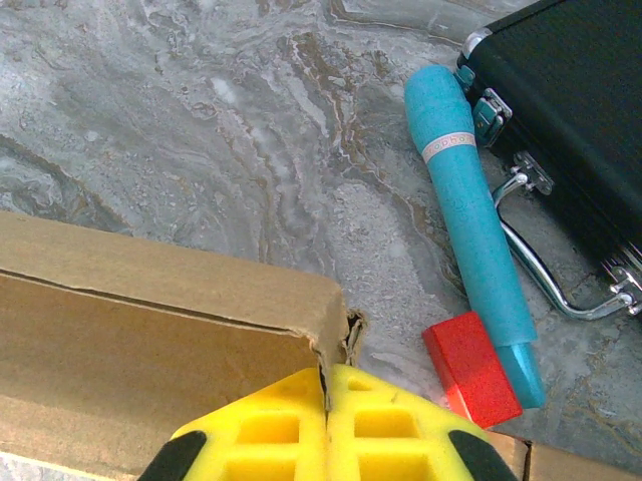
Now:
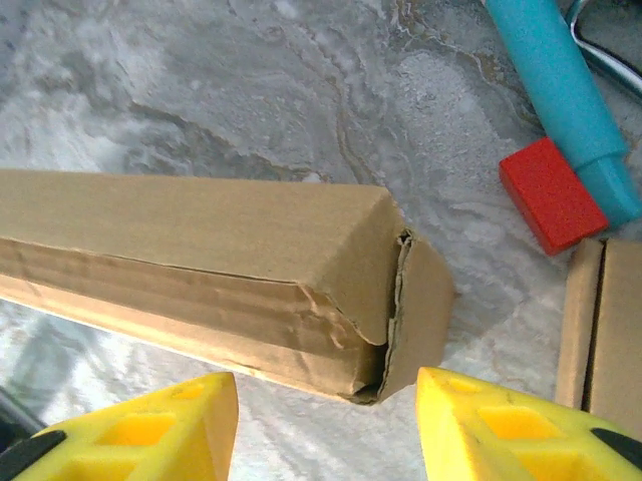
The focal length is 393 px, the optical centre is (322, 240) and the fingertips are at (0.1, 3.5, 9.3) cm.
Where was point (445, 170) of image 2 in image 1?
[370, 314]
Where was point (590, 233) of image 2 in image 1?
[506, 419]
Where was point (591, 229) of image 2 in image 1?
[508, 416]
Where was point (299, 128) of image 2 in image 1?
[215, 226]
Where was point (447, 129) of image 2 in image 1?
[376, 270]
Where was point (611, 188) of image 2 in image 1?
[524, 376]
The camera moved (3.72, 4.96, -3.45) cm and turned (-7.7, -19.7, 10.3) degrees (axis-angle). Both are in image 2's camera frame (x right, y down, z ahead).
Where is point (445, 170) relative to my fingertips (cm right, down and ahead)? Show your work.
Match in image 1: (370, 314)
Lens distortion: small
With the camera's turn undone = (370, 314) rotated by (7.7, 19.7, -10.3) degrees = (526, 242)
Parallax in x = 526 - 445 = 81 px
Pixels from centre = 526 - 322 = 204 px
Depth = (focal length · move right - pixels from centre · move ahead) / parallax = (393 · 3.72 - 204 · (-3.45)) / 81 = (1461.96 - (-703.8)) / 81 = 2165.76 / 81 = 26.7 cm
Right of the camera = (x - centre x) · depth / focal length = (445 - 322) · 26.7 / 393 = 8.4 cm
Down from the camera = (y - centre y) · depth / focal length = (170 - 240) · 26.7 / 393 = -4.8 cm
Offset = (right, down, depth) - fingertips = (8.4, -4.8, 26.7) - (0.1, 3.5, 9.3) = (8.3, -8.3, 17.4) cm
If I closed now, would that point be between the fingertips? no
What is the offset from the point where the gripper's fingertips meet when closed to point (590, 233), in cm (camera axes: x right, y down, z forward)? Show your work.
Match in image 1: (506, 419)
Lens distortion: small
With the camera's turn undone = (506, 419) rotated by (7.7, 19.7, -10.3) degrees = (729, 342)
Parallax in x = 729 - 590 = 139 px
Pixels from centre = 729 - 322 = 407 px
Depth = (focal length · move right - pixels from centre · move ahead) / parallax = (393 · 3.72 - 407 · (-3.45)) / 139 = (1461.96 - (-1404.15)) / 139 = 2866.11 / 139 = 20.6 cm
Right of the camera ≈ 14.2 cm
Down from the camera ≈ -0.4 cm
Offset = (right, down, depth) - fingertips = (14.2, -0.4, 20.6) - (0.1, 3.5, 9.3) = (14.1, -3.9, 11.3) cm
If I closed now, would that point be between the fingertips? no
